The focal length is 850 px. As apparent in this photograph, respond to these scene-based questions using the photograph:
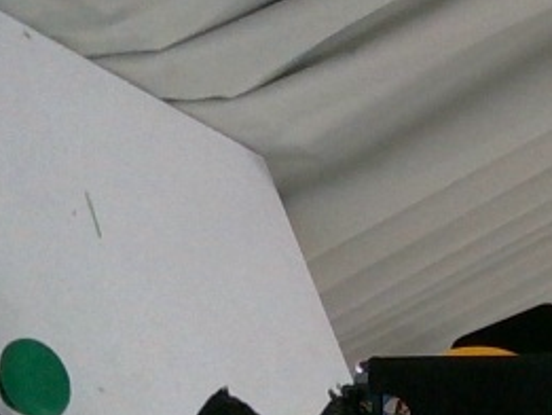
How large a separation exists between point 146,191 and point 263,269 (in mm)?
191

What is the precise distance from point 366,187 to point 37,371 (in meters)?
0.69

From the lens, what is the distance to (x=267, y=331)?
819mm

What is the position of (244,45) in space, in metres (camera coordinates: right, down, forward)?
(-0.025, -0.140, 0.751)

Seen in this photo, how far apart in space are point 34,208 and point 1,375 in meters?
0.22

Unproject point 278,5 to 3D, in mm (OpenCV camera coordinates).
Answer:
(4, -170, 724)

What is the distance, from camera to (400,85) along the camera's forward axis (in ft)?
2.95

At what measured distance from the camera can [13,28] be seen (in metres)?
0.68

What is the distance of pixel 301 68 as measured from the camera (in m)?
0.83

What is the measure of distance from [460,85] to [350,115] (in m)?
0.14

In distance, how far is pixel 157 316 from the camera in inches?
25.80

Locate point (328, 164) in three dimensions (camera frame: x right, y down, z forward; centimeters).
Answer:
(6.5, -5.2, 102.2)

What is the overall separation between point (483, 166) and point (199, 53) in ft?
1.59

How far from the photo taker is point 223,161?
3.072 feet

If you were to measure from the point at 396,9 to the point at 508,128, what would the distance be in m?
0.26

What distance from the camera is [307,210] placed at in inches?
41.57

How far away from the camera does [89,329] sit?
0.57 meters

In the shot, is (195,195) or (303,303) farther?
(303,303)

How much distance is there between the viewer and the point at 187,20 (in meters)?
0.71
